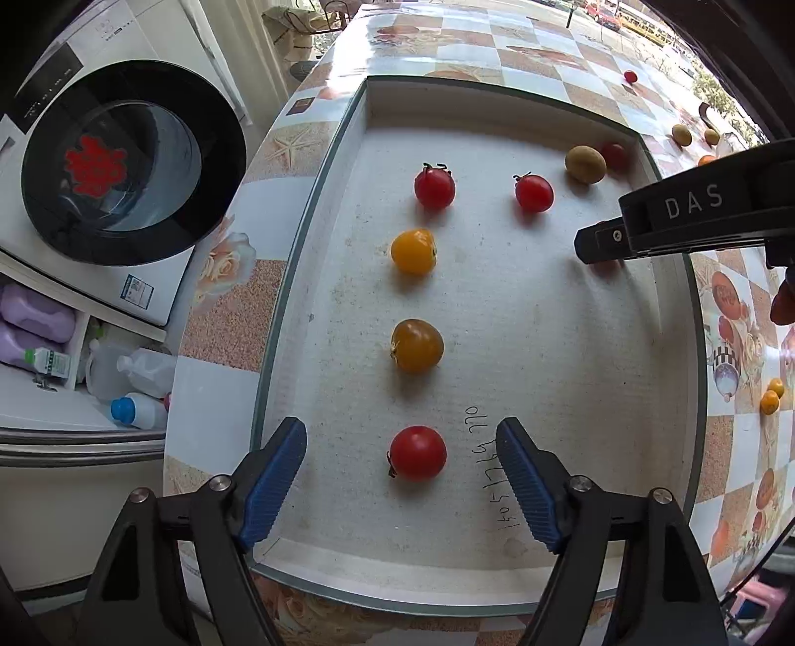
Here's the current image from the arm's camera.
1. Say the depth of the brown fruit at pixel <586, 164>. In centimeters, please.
14.4 centimeters.
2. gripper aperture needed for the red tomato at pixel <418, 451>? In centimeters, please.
2.4 centimeters.
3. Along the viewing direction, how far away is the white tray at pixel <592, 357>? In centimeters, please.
13.5 centimeters.
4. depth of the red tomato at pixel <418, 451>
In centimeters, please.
11.2 centimeters.
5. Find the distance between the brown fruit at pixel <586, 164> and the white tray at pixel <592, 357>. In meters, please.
0.121 meters.
